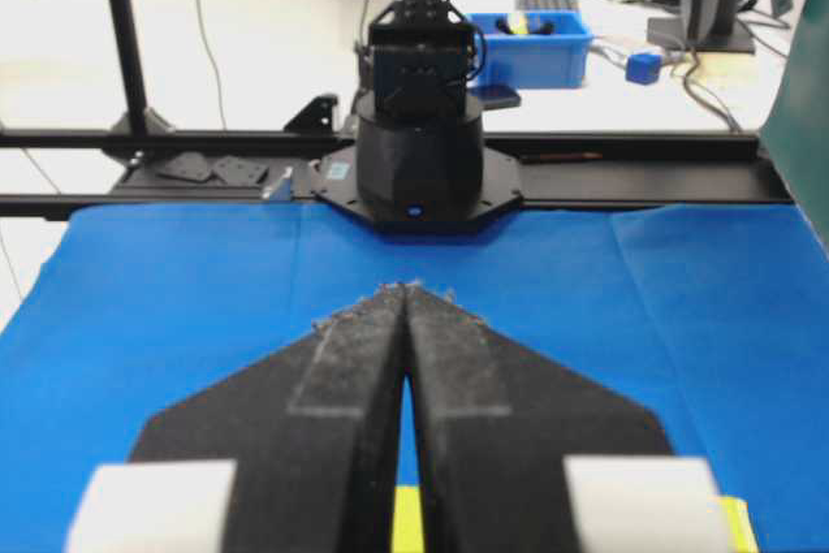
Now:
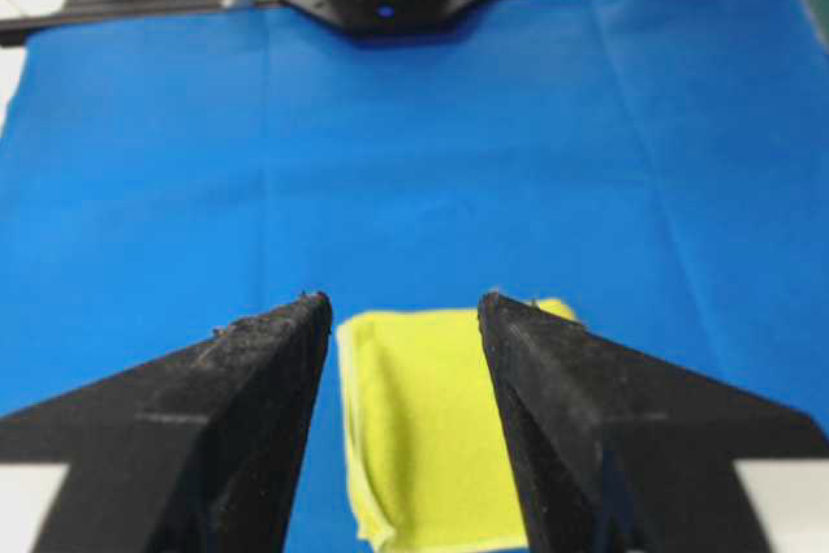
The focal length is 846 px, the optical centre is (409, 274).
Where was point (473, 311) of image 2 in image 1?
hidden
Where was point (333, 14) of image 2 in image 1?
[364, 211]
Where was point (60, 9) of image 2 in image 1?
[108, 191]
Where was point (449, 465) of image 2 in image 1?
out of view
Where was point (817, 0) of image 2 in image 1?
[828, 230]
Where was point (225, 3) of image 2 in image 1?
[265, 195]
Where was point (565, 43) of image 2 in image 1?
[585, 252]
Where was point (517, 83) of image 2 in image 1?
[538, 282]
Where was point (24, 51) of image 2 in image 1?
[66, 225]
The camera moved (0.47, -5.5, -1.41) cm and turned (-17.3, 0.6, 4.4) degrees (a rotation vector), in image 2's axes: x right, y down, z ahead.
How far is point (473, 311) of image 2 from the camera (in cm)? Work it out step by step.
Same point in image 1: hidden, so can't triangulate
Estimated depth ≈ 51.5 cm
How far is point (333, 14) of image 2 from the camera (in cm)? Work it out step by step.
Same point in image 1: (364, 211)
Lens distortion: small
Without the rotation = (364, 211) rotated by (17.3, -0.6, -4.4) degrees = (336, -56)
Parallax in y = -56 − 14 = -70 px
Pixels from centre = -56 − 274 = -330 px
Depth = (focal length × move down − pixels from centre × move ahead) / parallax = (846 × (-5.5) − (-330) × (-1.41)) / (-70) = (-4653 − 465.3) / (-70) = -5118.3 / (-70) = 73.1 cm
